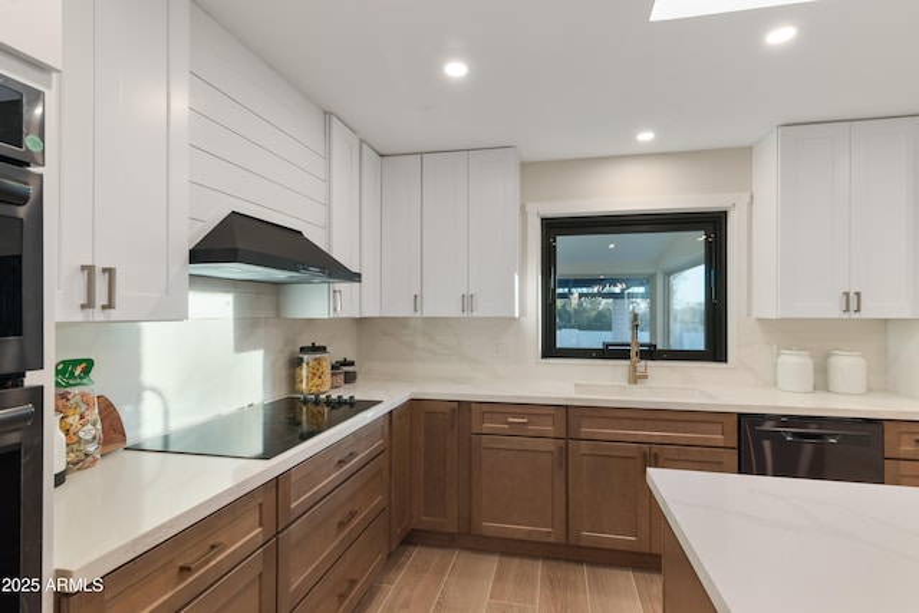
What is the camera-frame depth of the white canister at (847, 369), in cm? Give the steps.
Opposite edges: (847, 350), (847, 394)
True size across the view: about 24.4 cm
Apparent size = 394 - 350 = 44 px
Focal length: about 470 px
Depth = focal length * true size / apparent size = 470 * 24.4 / 44 = 260.6 cm
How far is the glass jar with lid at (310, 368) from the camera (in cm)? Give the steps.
Opposite edges: (313, 342), (313, 394)
True size across the view: about 28.6 cm
Apparent size = 394 - 342 = 52 px
Depth = focal length * true size / apparent size = 470 * 28.6 / 52 = 258.5 cm
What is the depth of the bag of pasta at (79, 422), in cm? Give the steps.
Opposite edges: (71, 358), (84, 469)
True size across the view: about 31.9 cm
Apparent size = sqrt((84 - 71)^2 + (469 - 358)^2) = 112 px
Depth = focal length * true size / apparent size = 470 * 31.9 / 112 = 133.9 cm
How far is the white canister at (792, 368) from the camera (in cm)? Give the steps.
Opposite edges: (794, 349), (794, 392)
True size across the view: about 24.7 cm
Apparent size = 392 - 349 = 43 px
Depth = focal length * true size / apparent size = 470 * 24.7 / 43 = 270.0 cm
